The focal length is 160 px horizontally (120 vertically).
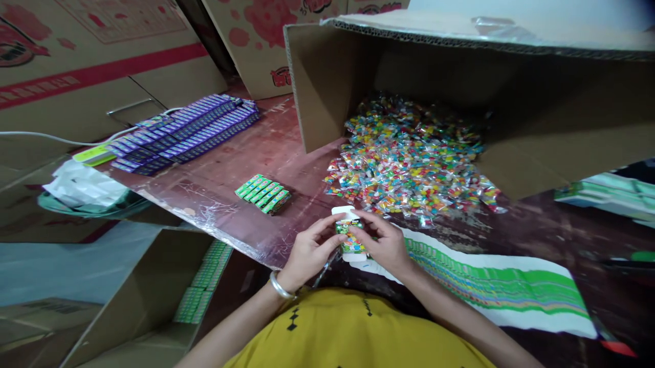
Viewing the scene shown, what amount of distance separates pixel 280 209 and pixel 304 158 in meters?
0.230

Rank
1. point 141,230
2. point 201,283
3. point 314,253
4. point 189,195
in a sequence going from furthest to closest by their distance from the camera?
point 141,230 > point 201,283 > point 189,195 > point 314,253

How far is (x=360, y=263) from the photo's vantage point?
34.4cm

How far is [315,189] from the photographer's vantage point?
0.460 metres

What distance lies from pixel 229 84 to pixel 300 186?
2.714 ft

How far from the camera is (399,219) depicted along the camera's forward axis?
0.410 m

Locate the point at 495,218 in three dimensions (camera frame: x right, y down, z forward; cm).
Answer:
(43.1, 12.6, 42.2)

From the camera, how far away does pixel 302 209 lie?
0.426 meters

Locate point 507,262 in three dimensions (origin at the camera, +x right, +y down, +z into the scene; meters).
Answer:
(0.363, 0.218, 0.329)

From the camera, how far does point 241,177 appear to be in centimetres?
48.0

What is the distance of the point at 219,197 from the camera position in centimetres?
44.0

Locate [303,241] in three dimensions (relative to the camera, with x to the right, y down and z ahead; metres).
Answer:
(-0.045, 0.124, 0.256)

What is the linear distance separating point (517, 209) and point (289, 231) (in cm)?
61.6

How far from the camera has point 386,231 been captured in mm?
257

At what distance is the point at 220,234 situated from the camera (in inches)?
15.05

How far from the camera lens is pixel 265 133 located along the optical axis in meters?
0.594

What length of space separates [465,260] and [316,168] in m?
0.459

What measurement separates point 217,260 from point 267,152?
90.1 cm

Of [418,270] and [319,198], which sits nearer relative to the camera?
[418,270]

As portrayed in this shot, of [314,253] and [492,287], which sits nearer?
[314,253]

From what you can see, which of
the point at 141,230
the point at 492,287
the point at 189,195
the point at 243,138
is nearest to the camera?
the point at 492,287

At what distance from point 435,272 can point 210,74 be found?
3.880ft

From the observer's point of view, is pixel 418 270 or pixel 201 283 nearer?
pixel 418 270
